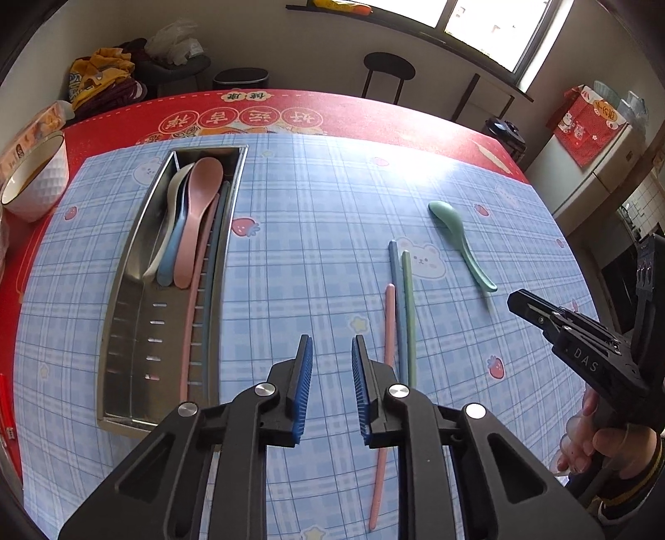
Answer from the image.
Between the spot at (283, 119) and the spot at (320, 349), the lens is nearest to the spot at (320, 349).
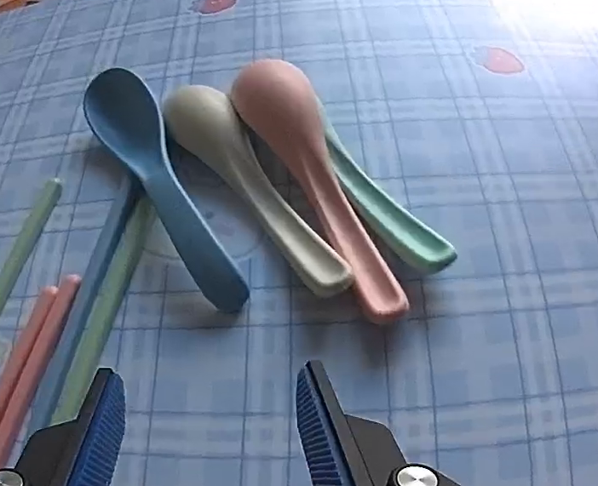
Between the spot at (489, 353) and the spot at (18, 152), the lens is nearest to the spot at (489, 353).
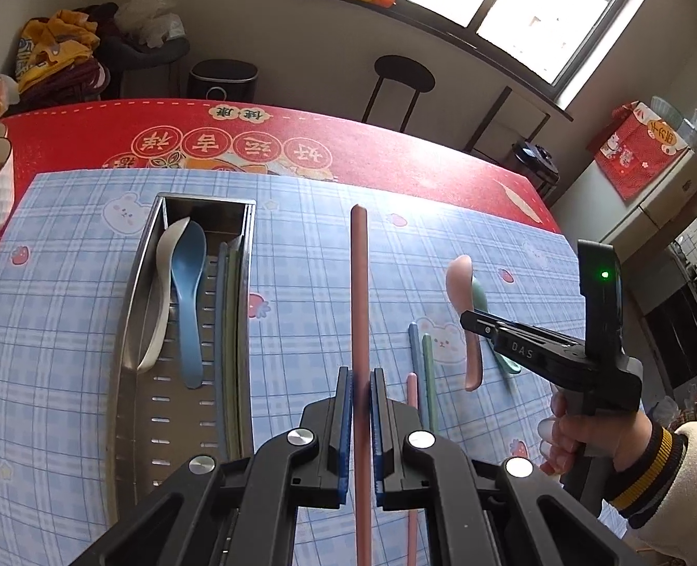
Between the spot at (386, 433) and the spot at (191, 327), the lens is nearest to the spot at (386, 433).
